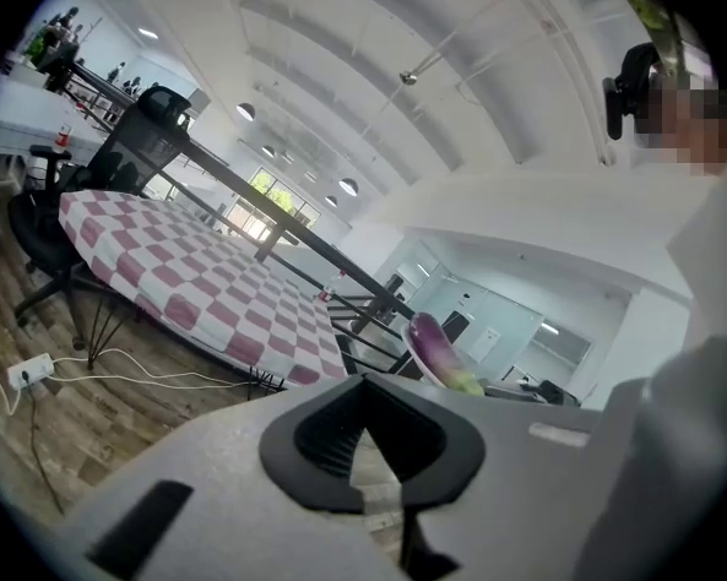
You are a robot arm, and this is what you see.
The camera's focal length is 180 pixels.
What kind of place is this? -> It is a bright indoor room like an office, with a curved white ceiling and a wood-look floor.
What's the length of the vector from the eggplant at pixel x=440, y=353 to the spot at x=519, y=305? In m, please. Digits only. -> 4.11
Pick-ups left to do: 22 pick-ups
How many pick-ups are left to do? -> 22 pick-ups
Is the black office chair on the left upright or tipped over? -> Upright
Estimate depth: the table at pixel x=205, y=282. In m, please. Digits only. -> 0.46
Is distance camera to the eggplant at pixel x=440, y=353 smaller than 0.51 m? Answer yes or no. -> Yes
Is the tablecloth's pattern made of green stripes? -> No, it has pink and white checks.
